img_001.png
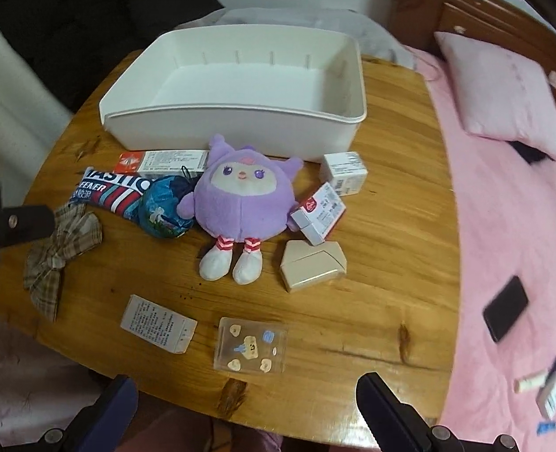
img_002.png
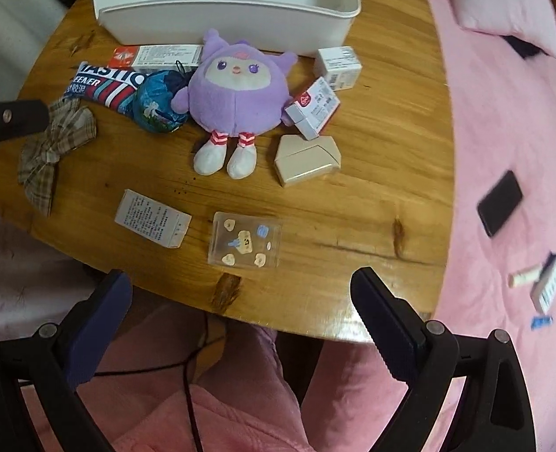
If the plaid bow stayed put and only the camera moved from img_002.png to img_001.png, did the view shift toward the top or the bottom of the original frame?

the top

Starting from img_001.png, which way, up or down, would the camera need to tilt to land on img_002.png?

down

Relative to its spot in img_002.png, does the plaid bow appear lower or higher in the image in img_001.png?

lower

